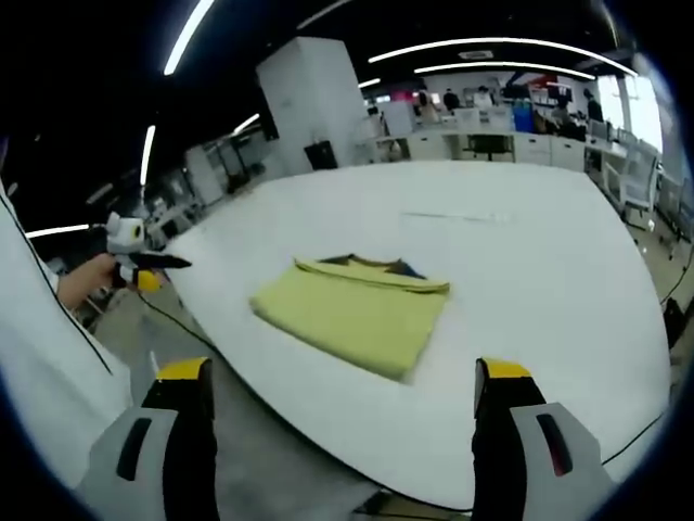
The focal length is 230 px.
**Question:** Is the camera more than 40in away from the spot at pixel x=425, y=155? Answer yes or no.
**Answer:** Yes

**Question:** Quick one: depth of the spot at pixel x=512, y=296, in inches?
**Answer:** Close to 11.7in.

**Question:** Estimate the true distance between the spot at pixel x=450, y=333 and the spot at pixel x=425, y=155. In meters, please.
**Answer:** I get 2.420m.

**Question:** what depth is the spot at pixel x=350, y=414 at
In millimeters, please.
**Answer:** Approximately 242mm.

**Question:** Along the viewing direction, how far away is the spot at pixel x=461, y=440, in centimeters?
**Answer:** 17.0cm from the camera.

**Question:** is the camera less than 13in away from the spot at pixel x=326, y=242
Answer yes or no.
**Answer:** No

